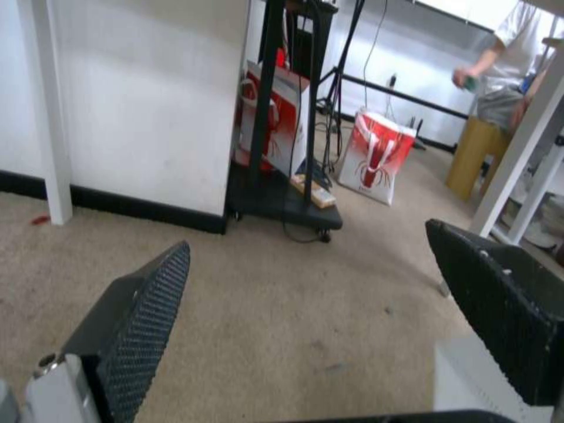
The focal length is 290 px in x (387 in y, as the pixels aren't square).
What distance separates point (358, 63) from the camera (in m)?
2.66

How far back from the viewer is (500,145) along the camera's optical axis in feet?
5.67

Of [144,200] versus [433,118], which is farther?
[433,118]

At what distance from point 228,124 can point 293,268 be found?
14.45 inches

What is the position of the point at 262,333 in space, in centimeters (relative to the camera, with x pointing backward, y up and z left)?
(-65.4, -20.1, 4.5)

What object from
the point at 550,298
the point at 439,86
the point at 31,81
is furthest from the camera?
the point at 439,86

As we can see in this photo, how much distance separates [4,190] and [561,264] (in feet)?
7.77

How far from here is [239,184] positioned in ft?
3.28

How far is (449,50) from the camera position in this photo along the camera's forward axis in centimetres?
268.4

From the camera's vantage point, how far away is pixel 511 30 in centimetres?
164.0

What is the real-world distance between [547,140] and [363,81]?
1.43 m

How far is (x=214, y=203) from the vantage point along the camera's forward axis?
861 mm

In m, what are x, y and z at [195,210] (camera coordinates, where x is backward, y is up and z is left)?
(-0.862, 0.014, 0.263)

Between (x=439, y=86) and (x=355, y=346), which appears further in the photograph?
(x=439, y=86)

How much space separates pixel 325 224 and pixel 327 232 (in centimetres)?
6.7

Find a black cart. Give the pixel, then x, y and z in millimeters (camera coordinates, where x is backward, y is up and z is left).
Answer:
[282, 199], at (-1001, 45, -3)

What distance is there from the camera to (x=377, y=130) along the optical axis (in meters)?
1.35

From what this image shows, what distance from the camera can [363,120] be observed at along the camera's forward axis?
1368mm
